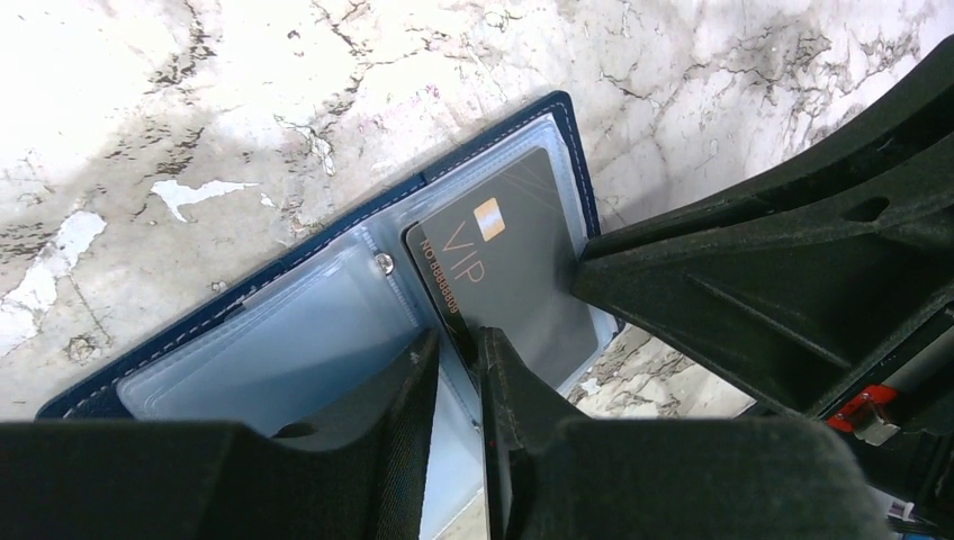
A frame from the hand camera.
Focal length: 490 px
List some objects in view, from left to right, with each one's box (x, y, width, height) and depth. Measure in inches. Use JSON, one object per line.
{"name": "blue card holder", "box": [37, 92, 563, 446], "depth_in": 5.1}
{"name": "black VIP card", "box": [405, 148, 192, 239], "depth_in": 6.2}

